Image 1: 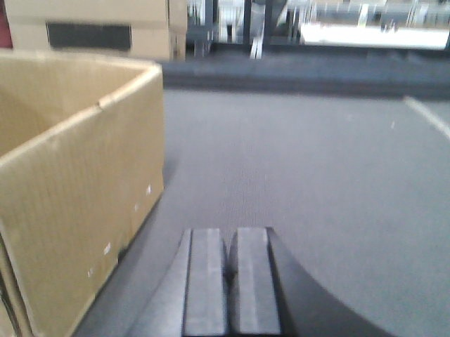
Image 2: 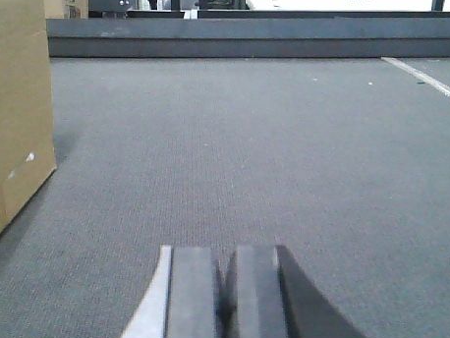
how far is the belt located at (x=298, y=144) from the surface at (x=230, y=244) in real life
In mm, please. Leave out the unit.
226
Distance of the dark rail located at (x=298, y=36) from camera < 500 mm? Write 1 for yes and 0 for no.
0
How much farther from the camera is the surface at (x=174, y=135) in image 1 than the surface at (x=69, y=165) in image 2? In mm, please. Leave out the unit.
198
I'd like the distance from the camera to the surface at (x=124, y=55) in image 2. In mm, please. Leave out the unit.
972
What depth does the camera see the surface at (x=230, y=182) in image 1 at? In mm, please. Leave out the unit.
568
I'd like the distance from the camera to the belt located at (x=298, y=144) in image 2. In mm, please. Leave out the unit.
583
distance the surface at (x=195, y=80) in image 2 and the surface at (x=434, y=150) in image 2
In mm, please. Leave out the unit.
414
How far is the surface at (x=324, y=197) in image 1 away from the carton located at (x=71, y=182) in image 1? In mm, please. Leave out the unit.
376
